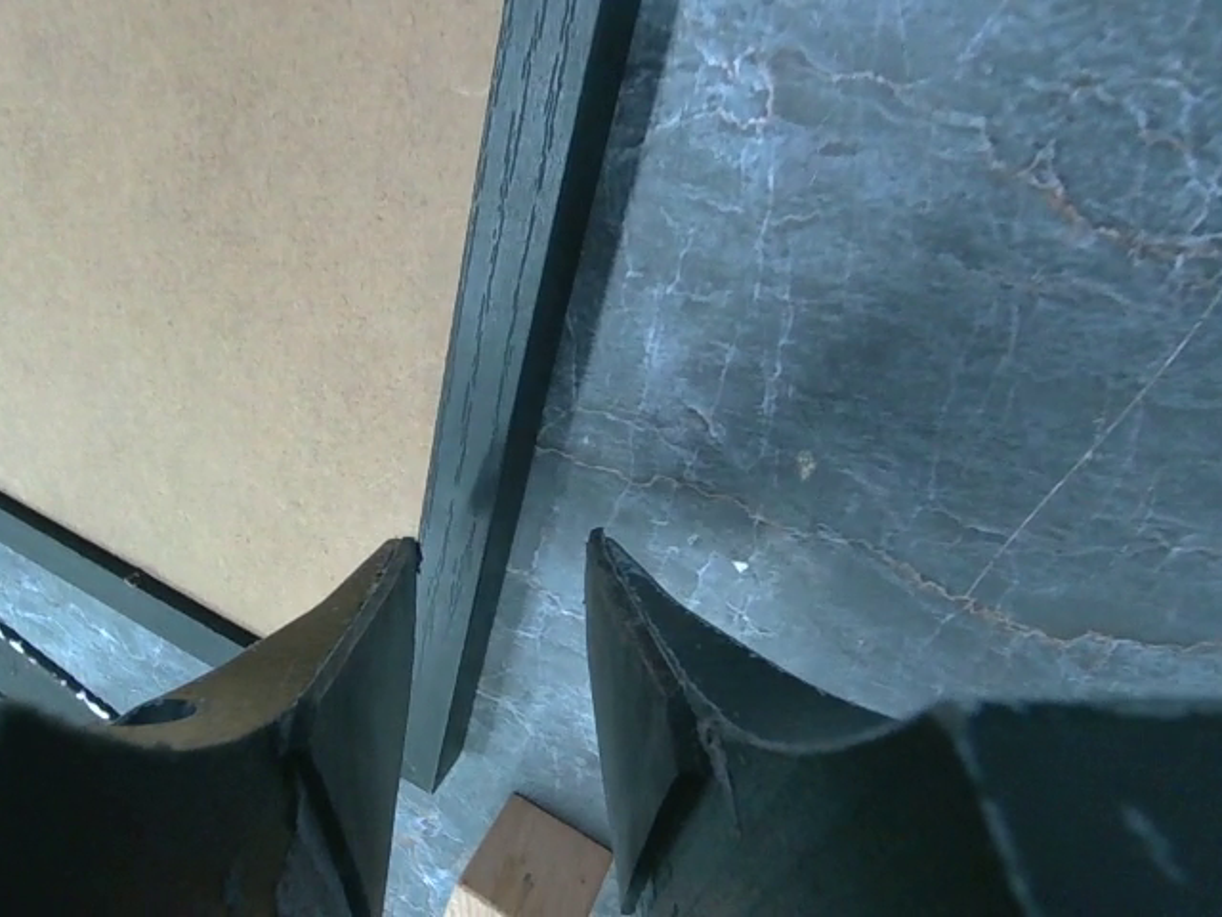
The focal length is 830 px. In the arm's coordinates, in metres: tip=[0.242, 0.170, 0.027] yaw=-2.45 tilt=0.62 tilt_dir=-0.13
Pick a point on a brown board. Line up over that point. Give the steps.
Brown board: at (86, 218)
Where the gripper would land: (546, 502)
Offset right in the picture ≈ -0.108 m
Offset up in the picture ≈ 0.049 m
Picture right, in the arm's axes = (cos(yaw), sin(yaw)) = (cos(-2.45), sin(-2.45)) = (-0.770, -0.638)
Picture up, in the arm's axes = (-sin(yaw), cos(yaw)) = (0.638, -0.770)
Move = offset right · picture right + offset up · picture up = -0.108 · (-0.770, -0.638) + 0.049 · (0.638, -0.770) = (0.114, 0.031) m
Target = tip + move = (0.242, 0.170) + (0.114, 0.031) = (0.356, 0.201) m
Length of the move = √(0.114² + 0.031²) = 0.118 m
Lined up to begin with (within 0.02 m)? 0.118 ≥ 0.02, so no
